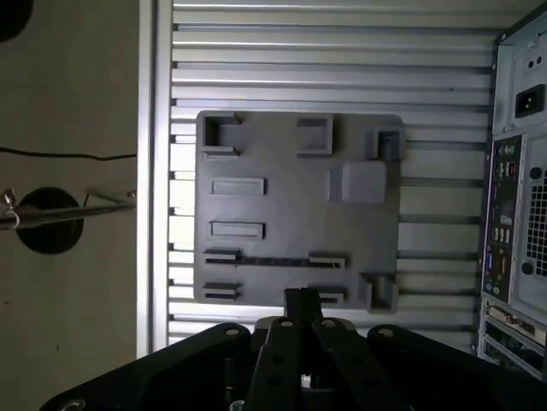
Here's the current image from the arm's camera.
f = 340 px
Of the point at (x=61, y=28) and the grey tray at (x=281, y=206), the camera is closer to the grey tray at (x=281, y=206).
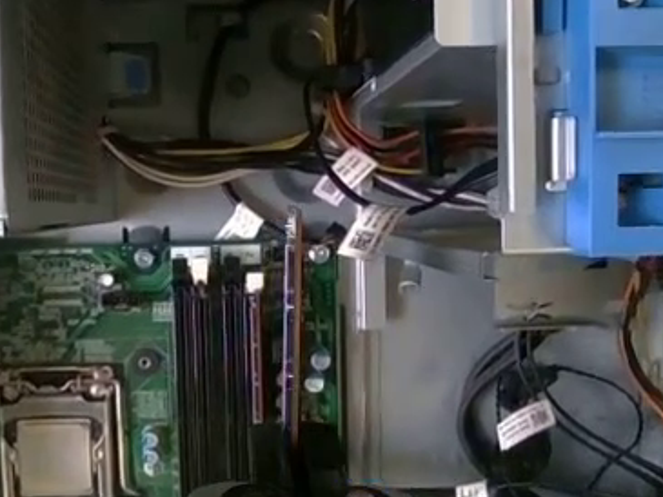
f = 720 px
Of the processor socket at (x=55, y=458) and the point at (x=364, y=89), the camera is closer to the point at (x=364, y=89).
